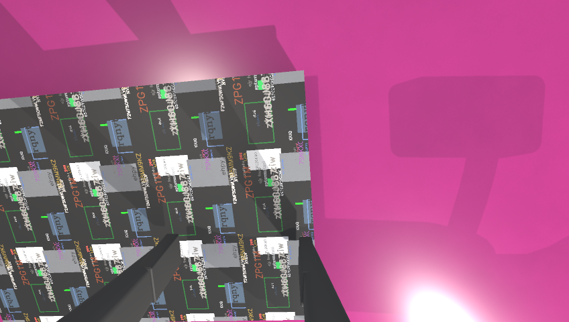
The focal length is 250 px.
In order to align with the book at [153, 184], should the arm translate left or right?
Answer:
left
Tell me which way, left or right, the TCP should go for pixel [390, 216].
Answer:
right
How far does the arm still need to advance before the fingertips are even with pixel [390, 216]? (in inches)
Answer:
around 0.9 inches
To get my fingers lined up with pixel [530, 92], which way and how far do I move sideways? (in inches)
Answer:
right: 6.7 inches
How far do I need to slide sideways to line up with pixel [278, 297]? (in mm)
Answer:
right: 23 millimetres
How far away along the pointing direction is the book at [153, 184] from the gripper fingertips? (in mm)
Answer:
around 15 millimetres
